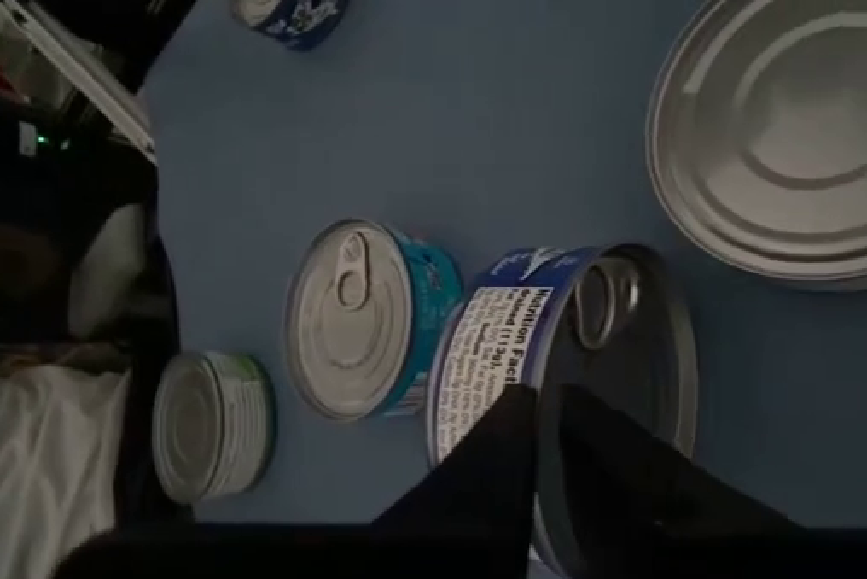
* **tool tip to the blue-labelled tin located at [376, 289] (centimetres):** 13.2
